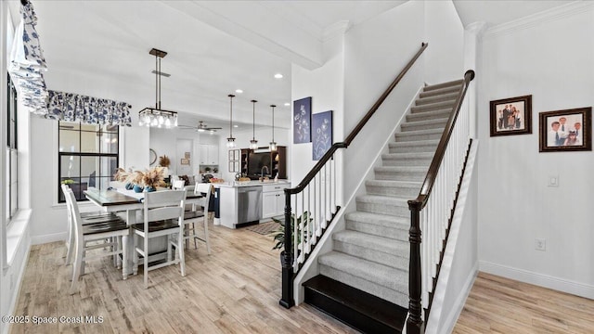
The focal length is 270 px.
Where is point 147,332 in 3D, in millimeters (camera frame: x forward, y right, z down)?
(2141, -1176, 1300)

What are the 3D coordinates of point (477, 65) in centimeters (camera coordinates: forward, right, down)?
(327, 216, -122)

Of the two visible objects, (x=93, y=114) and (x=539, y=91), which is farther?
(x=93, y=114)

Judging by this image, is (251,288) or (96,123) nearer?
(251,288)

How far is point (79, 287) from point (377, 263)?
10.2 feet

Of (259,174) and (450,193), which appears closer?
(450,193)

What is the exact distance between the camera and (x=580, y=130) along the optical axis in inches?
107

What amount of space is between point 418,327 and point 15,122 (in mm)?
5618

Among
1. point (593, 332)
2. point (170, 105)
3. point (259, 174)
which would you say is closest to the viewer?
point (593, 332)

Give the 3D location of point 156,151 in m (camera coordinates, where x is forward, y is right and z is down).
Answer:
(9.46, -4.88, -0.53)

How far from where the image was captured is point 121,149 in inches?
206

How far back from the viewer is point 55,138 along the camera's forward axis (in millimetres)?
4570

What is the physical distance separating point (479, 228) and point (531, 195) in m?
0.65

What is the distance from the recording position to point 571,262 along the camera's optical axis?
9.04 feet

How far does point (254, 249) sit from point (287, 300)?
1.77 meters

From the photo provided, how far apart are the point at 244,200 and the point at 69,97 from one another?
347cm

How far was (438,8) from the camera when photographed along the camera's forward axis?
5992 mm

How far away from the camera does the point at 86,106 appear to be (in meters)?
4.76

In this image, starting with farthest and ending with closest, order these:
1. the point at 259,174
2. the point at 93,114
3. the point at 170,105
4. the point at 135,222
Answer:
the point at 259,174 > the point at 170,105 > the point at 93,114 > the point at 135,222

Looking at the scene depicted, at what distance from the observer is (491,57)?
129 inches

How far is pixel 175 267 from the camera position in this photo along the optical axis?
3459 mm

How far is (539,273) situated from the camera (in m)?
2.93

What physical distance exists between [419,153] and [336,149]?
53.3 inches
